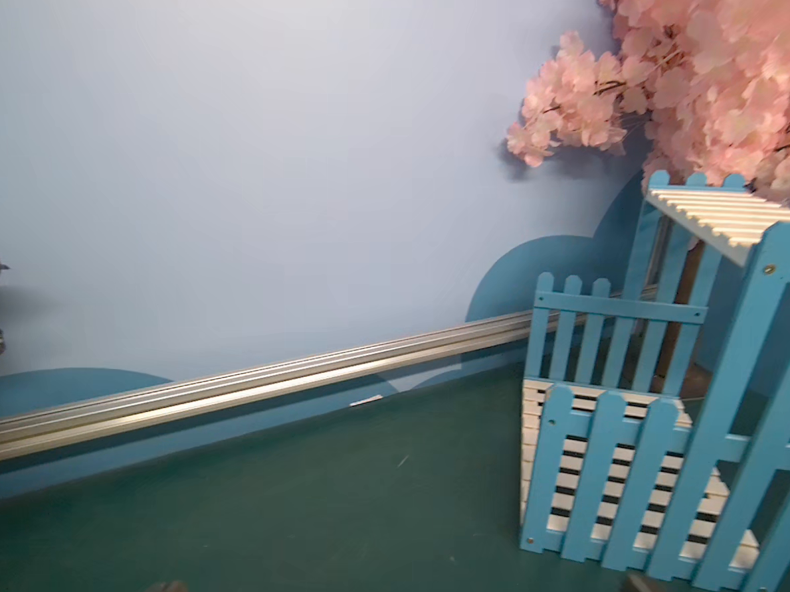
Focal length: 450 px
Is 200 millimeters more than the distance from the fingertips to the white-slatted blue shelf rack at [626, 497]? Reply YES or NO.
NO
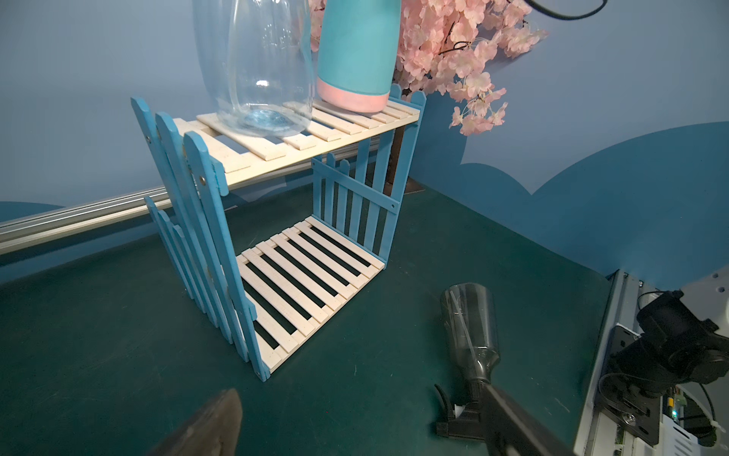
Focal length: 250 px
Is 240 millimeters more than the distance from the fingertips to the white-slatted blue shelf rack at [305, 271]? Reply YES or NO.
NO
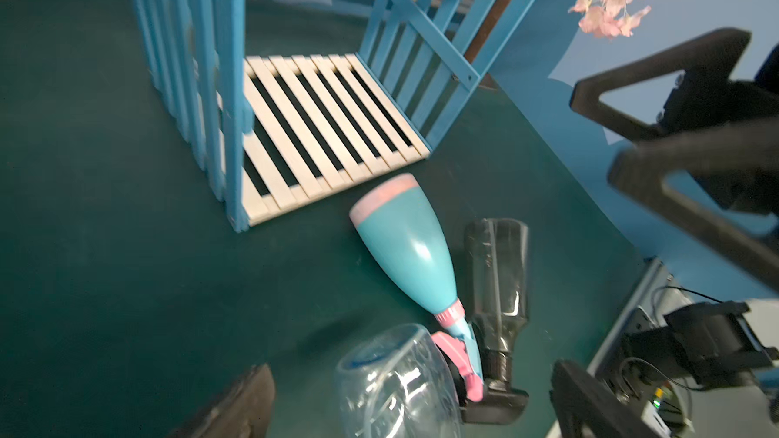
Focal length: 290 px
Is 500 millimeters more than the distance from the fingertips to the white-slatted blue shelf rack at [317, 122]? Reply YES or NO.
YES
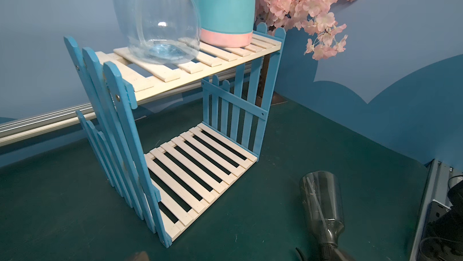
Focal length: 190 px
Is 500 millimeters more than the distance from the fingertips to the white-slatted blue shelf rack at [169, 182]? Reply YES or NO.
YES
